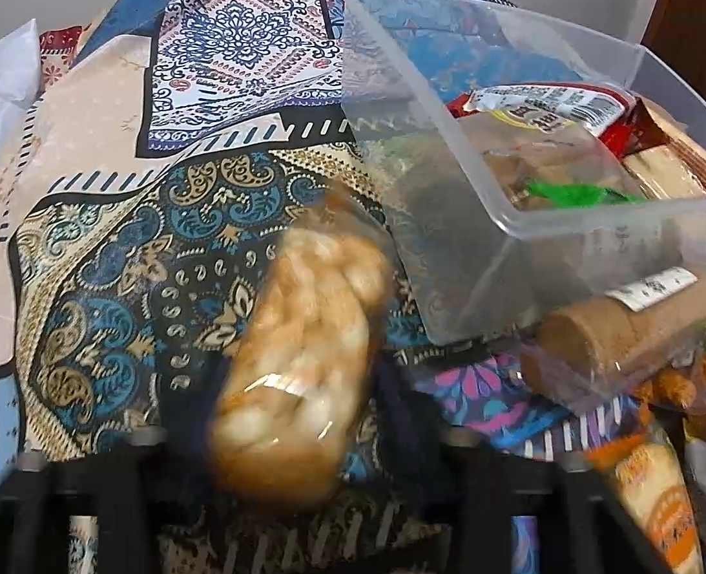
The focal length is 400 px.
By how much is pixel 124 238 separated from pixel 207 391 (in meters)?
0.098

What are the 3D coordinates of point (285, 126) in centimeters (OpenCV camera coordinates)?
(-3.5, -8.5, 19.6)

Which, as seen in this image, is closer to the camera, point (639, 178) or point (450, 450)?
point (450, 450)

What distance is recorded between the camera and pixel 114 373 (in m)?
0.119

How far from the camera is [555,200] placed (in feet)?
0.310

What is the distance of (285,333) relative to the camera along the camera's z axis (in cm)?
9.7

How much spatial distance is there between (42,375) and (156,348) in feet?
0.184

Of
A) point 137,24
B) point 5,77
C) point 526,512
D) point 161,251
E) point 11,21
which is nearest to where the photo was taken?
point 526,512

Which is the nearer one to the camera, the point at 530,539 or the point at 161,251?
the point at 530,539

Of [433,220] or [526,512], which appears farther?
[433,220]

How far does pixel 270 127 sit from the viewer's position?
0.193 m

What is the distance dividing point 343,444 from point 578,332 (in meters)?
0.078

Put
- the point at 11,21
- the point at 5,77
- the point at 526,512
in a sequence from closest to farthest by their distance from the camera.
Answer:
the point at 526,512, the point at 5,77, the point at 11,21

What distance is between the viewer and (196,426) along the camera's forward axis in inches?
3.15

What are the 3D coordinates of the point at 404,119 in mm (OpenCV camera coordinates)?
(18, -53, 119)

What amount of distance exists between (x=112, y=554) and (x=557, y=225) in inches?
4.22

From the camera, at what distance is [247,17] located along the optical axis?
31.2 cm

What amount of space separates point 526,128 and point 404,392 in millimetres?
99

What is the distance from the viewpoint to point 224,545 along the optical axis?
0.098 m

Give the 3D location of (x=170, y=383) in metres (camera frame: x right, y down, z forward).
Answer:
(-0.062, 0.034, 0.123)

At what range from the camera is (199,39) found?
289 mm

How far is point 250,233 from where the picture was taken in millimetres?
157

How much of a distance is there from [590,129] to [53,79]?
2.618 feet
